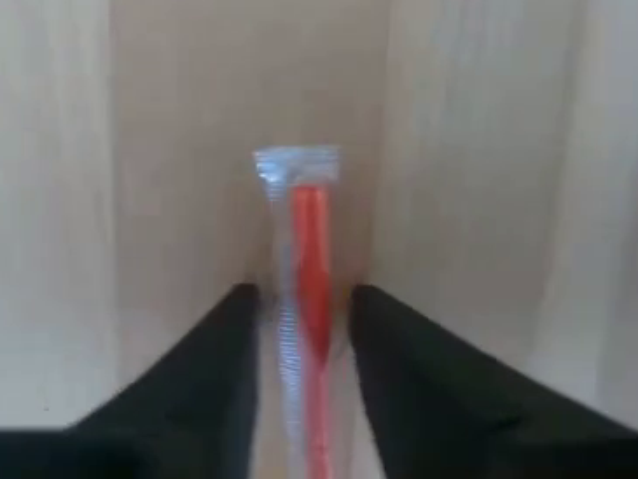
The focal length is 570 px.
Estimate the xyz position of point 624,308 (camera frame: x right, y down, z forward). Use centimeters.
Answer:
(6.6, 1.5, 13.3)

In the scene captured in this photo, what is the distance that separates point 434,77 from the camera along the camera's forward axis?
4.61 inches

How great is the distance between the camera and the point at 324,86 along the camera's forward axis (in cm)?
11.5

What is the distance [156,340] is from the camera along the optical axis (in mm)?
120

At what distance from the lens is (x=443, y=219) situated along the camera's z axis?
12.4 centimetres

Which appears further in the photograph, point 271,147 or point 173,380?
point 271,147

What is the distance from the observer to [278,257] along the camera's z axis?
11.3 centimetres

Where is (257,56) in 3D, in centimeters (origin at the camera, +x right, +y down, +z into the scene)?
(-1.2, -3.7, 11.2)

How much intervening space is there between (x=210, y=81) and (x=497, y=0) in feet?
0.19

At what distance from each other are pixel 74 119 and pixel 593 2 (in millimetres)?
106

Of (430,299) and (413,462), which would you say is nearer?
(413,462)

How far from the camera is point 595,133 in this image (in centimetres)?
12.4

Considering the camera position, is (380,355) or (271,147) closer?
(380,355)

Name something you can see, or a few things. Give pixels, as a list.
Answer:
- clear wrapper (310,231)

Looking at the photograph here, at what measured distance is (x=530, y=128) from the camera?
0.12 meters

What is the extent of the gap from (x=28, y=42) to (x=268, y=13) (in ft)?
0.16

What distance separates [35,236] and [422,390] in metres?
0.09

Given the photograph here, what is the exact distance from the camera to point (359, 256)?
4.79 inches
